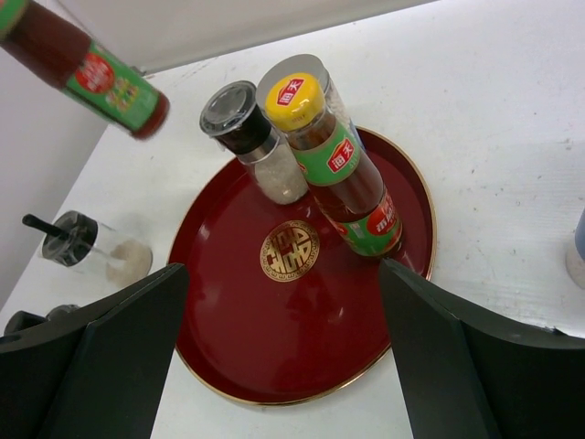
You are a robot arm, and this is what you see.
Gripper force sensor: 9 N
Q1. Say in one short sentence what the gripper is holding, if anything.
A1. The gripper isn't holding anything.

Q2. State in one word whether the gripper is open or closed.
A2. Open

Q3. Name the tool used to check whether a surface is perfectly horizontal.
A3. A spirit level

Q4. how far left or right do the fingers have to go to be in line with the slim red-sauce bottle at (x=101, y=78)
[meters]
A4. For the slim red-sauce bottle at (x=101, y=78): 0.150 m to the left.

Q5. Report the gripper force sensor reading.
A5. 9 N

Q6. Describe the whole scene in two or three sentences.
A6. A round dark red tray with a gold emblem sits on a white surface, with a yellow-capped bottle of dark sauce and seasoning containers on it. Another bottle with a green and red label is at the upper left, and a clear jar with a black lid lies to the left of the tray. Two dark gripper fingers reach in from the bottom of the view.

